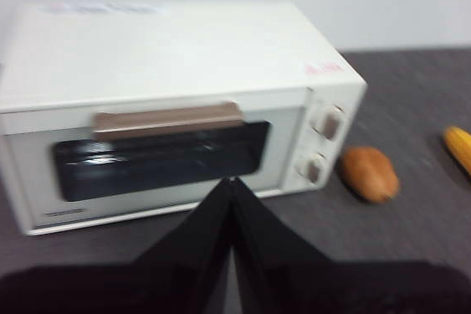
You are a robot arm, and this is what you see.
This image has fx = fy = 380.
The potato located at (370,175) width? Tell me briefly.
I'd say 89 millimetres.
